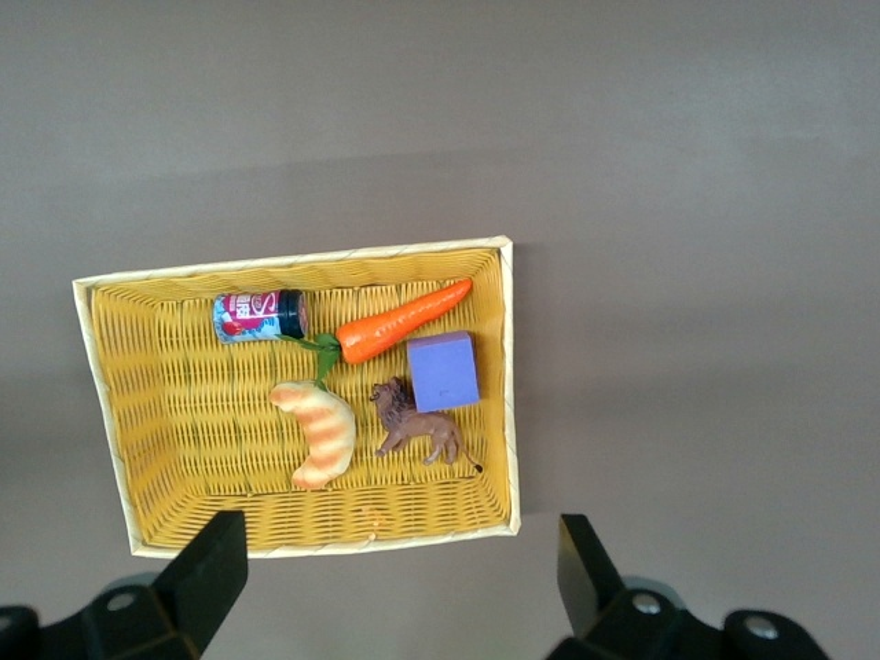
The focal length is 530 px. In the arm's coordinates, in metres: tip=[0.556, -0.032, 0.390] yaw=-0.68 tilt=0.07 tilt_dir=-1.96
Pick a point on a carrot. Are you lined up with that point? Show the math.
Carrot: at (365, 337)
Spot straight below the gripper: (421, 326)
Offset right in the picture: about -0.053 m
Offset up in the picture: about -0.007 m
Picture right, in the arm's axes = (cos(yaw), sin(yaw)) = (cos(-0.68), sin(-0.68)) = (0.778, -0.629)
Picture up, in the arm's axes = (-sin(yaw), cos(yaw)) = (0.629, 0.778)
Move = offset right * picture right + offset up * picture up = -0.053 * (0.778, -0.629) + (-0.007) * (0.629, 0.778) = (-0.046, 0.028) m
Goal = tip + move = (0.556, -0.032) + (-0.046, 0.028) = (0.510, -0.004) m
Length of the move = sqrt((-0.046)^2 + 0.028^2) = 0.054 m
Lined up (within 0.02 m)? 0.054 >= 0.02, so no
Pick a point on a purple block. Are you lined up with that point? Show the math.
Purple block: at (442, 358)
Spot straight below the gripper: (421, 326)
Offset right in the picture: about 0.019 m
Offset up in the picture: about -0.023 m
Picture right, in the arm's axes = (cos(yaw), sin(yaw)) = (cos(-0.68), sin(-0.68)) = (0.778, -0.629)
Picture up, in the arm's axes = (-sin(yaw), cos(yaw)) = (0.629, 0.778)
Move = offset right * picture right + offset up * picture up = 0.019 * (0.778, -0.629) + (-0.023) * (0.629, 0.778) = (0.000, -0.030) m
Goal = tip + move = (0.556, -0.032) + (0.000, -0.030) = (0.556, -0.062) m
Length of the move = sqrt(0.000^2 + (-0.030)^2) = 0.030 m
Lined up (within 0.02 m)? 0.030 >= 0.02, so no
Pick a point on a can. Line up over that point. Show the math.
Can: at (245, 316)
Spot straight below the gripper: (421, 326)
Offset right in the picture: about -0.161 m
Offset up in the picture: about 0.016 m
Picture right, in the arm's axes = (cos(yaw), sin(yaw)) = (cos(-0.68), sin(-0.68)) = (0.778, -0.629)
Picture up, in the arm's axes = (-sin(yaw), cos(yaw)) = (0.629, 0.778)
Move = offset right * picture right + offset up * picture up = -0.161 * (0.778, -0.629) + 0.016 * (0.629, 0.778) = (-0.115, 0.114) m
Goal = tip + move = (0.556, -0.032) + (-0.115, 0.114) = (0.441, 0.082) m
Length of the move = sqrt((-0.115)^2 + 0.114^2) = 0.162 m
Lined up already (within 0.02 m)? 0.162 >= 0.02, so no
